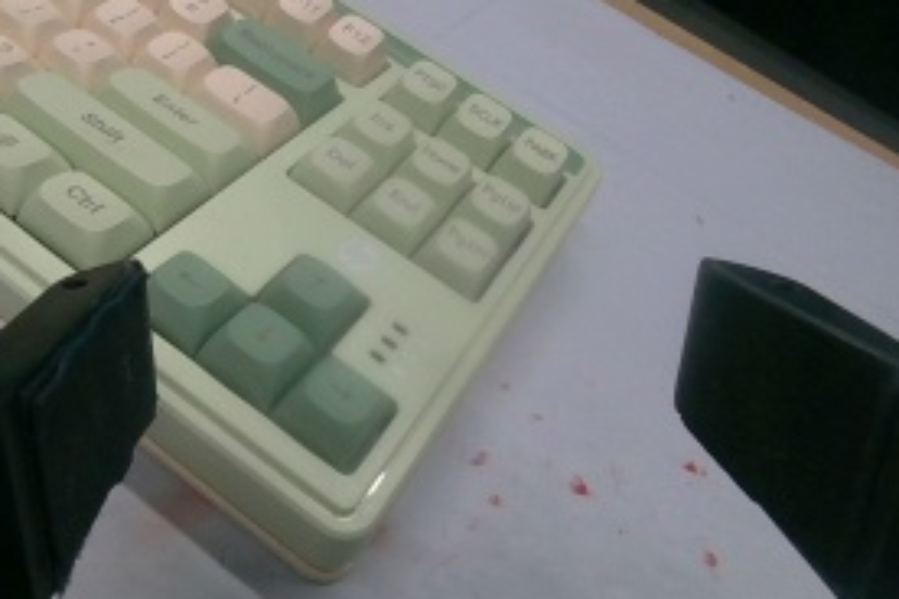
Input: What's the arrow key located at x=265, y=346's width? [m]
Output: 0.017 m
